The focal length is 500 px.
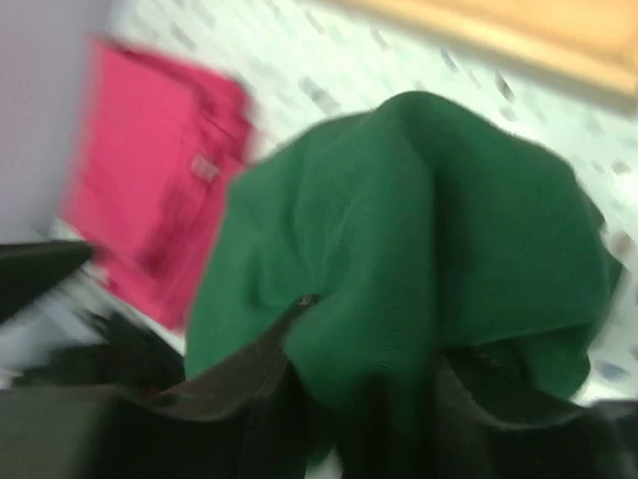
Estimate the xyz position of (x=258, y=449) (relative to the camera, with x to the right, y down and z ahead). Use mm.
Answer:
(-8, 29, 68)

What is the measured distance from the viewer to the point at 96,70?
0.59 meters

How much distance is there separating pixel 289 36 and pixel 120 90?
0.21 metres

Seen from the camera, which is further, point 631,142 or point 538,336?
point 631,142

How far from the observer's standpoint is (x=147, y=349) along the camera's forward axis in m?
0.59

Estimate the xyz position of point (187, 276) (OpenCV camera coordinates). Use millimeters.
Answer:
(-138, 39, 541)

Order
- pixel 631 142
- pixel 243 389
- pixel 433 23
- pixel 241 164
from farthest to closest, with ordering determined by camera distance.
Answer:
pixel 241 164
pixel 433 23
pixel 631 142
pixel 243 389

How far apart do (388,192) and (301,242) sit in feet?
0.11

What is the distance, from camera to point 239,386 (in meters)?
0.08

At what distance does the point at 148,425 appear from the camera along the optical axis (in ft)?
0.14

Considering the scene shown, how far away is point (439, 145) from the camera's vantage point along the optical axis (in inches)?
4.46

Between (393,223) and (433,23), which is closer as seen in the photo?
(393,223)

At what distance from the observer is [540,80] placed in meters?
0.36

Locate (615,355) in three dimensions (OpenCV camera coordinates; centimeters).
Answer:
(20.8, 8.2, 32.9)

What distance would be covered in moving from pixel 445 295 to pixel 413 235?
0.02 meters

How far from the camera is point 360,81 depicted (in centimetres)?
44.7

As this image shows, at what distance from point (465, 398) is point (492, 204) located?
2.19 inches

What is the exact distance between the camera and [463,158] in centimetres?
11.3

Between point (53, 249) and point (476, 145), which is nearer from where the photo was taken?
point (476, 145)

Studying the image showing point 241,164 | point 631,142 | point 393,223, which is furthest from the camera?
point 241,164

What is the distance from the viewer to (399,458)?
9.6 cm

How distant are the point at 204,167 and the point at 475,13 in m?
0.29

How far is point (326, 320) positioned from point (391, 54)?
38.3 centimetres
